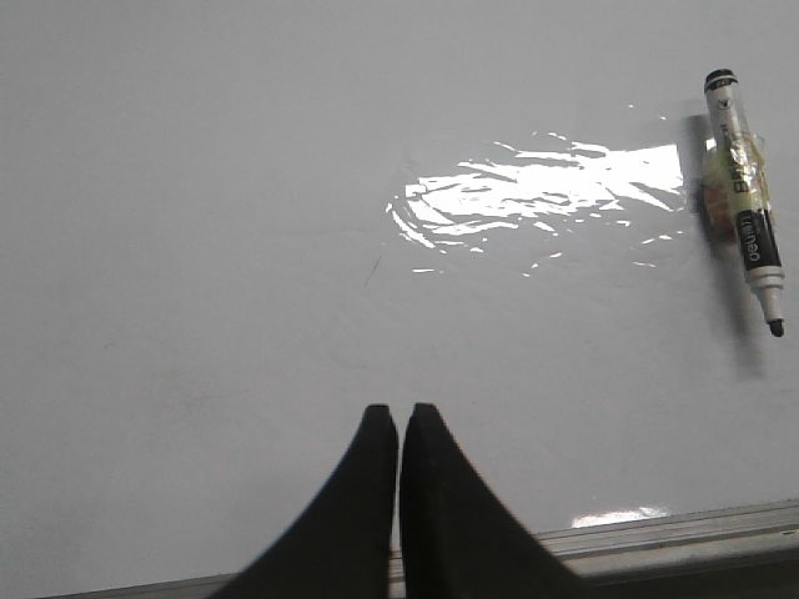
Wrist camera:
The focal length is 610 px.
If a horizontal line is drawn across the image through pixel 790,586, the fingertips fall above it.
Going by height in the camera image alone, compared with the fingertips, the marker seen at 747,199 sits higher.
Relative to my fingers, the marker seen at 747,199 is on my right.
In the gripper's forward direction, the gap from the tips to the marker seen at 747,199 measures 16.9 cm.
